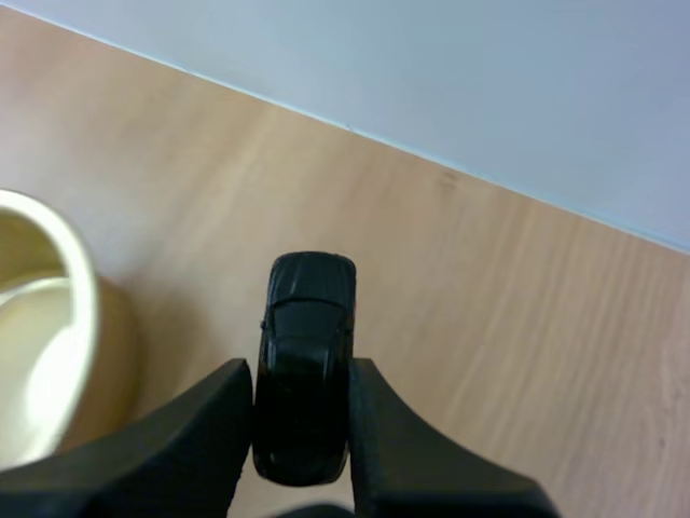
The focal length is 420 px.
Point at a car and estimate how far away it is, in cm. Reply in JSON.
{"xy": [300, 405], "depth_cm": 11.0}
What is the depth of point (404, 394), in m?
0.208
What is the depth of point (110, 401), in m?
0.194
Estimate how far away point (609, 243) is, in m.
0.221
